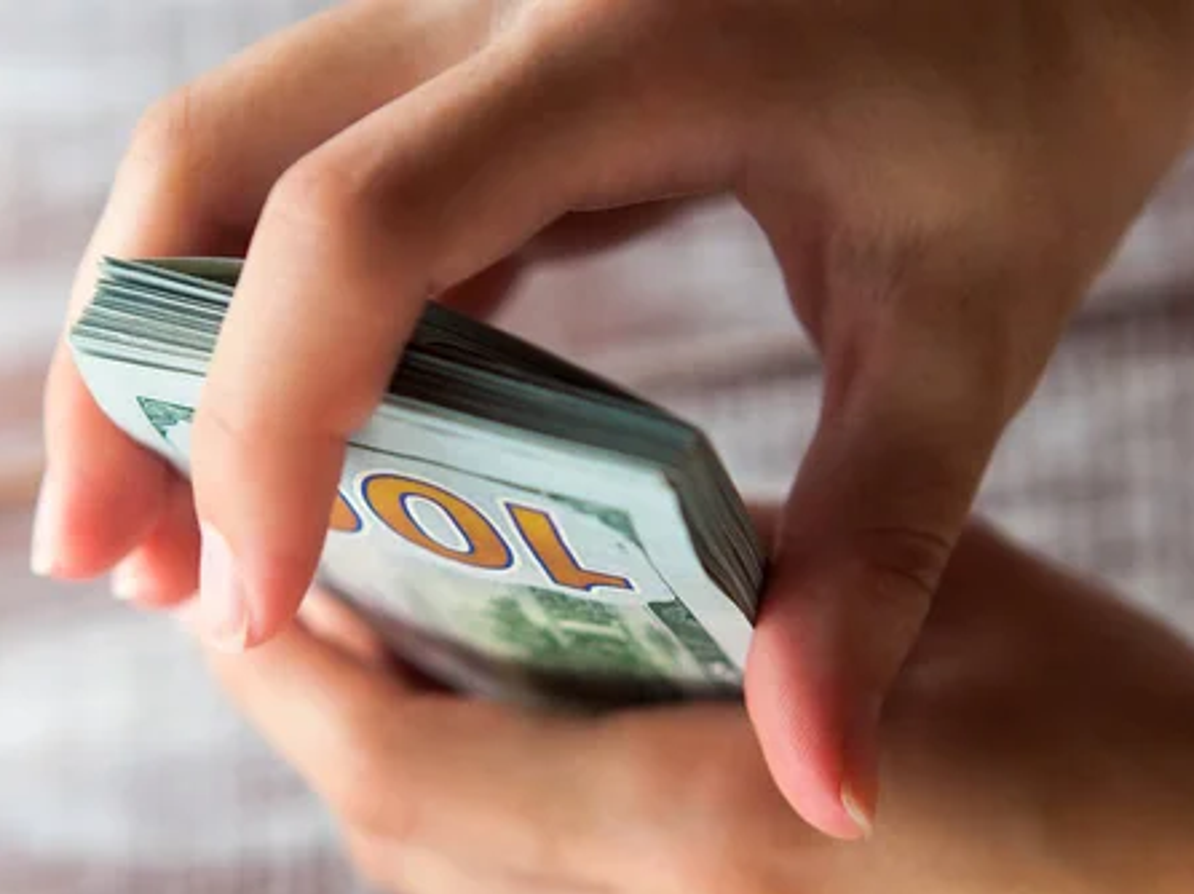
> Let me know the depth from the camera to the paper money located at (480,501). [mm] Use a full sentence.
In this image, the depth of the paper money located at (480,501) is roughly 214 mm.
